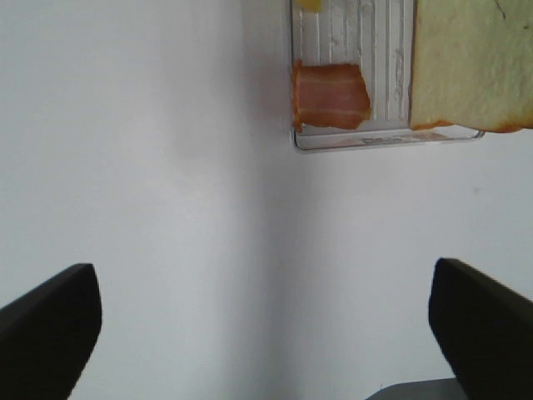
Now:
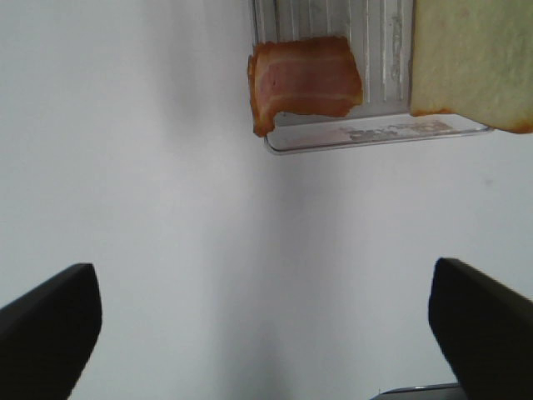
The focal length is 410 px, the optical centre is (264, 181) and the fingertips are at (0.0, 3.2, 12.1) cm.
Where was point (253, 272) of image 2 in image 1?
[269, 268]
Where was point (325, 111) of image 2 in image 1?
[339, 123]
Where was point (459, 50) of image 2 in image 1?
[452, 73]
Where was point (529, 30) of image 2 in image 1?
[507, 53]
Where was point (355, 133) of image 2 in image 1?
[366, 140]
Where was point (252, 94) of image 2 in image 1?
[294, 95]
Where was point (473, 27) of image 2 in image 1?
[463, 55]
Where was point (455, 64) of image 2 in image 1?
[448, 84]
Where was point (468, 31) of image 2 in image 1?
[459, 58]
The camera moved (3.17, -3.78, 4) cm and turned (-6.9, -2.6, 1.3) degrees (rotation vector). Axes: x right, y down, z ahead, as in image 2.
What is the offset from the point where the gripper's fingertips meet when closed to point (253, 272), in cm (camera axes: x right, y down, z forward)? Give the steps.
In image 1: (269, 268)
Lens distortion: small
Corrected for the turn = (269, 268) rotated by (6.9, 2.6, -1.3) degrees = (289, 217)
Shift in y = 217 − 272 = -55 px
Pixels from centre = 217 − 181 = 36 px
Depth = (focal length × move down − pixels from centre × move ahead) / shift = (410 × (-3.78) − 36 × 4) / (-55) = (-1549.8 − 144) / (-55) = -1693.8 / (-55) = 30.8 cm
Right of the camera = (x − centre x) × depth / focal length = (253 − 264) × 30.8 / 410 = -0.8 cm
Down from the camera = (y − centre y) × depth / focal length = (272 − 181) × 30.8 / 410 = 6.8 cm
Offset = (right, down, depth) − fingertips = (-0.8, 6.8, 30.8) − (0.0, 3.2, 12.1) = (-0.8, 3.6, 18.7) cm
Between the fingers? no
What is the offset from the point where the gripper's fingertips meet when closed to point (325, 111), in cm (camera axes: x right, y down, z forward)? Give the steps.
In image 1: (339, 123)
Lens distortion: small
Corrected for the turn = (339, 123) rotated by (6.9, 2.6, -1.3) degrees = (359, 69)
Shift in y = 69 − 111 = -42 px
Pixels from centre = 69 − 181 = -112 px
Depth = (focal length × move down − pixels from centre × move ahead) / shift = (410 × (-3.78) − (-112) × 4) / (-42) = (-1549.8 − (-448)) / (-42) = -1101.8 / (-42) = 26.2 cm
Right of the camera = (x − centre x) × depth / focal length = (325 − 264) × 26.2 / 410 = 3.9 cm
Down from the camera = (y − centre y) × depth / focal length = (111 − 181) × 26.2 / 410 = -4.5 cm
Offset = (right, down, depth) − fingertips = (3.9, -4.5, 26.2) − (0.0, 3.2, 12.1) = (3.9, -7.7, 14.1) cm
Between the fingers? no
